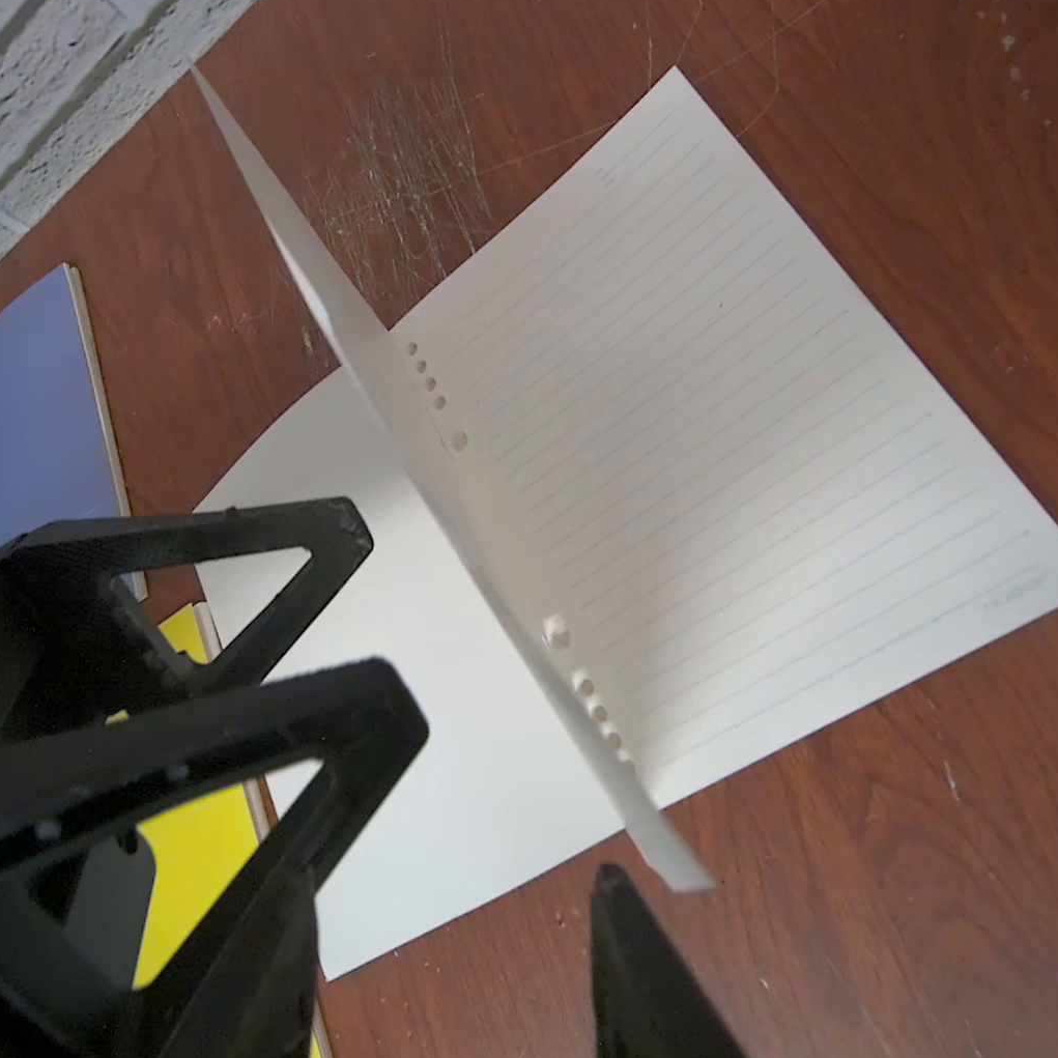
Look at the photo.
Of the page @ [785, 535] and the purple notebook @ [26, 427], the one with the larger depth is the purple notebook.
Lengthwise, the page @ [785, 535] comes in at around 21.4 cm.
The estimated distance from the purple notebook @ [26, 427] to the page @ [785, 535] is 42.1 cm.
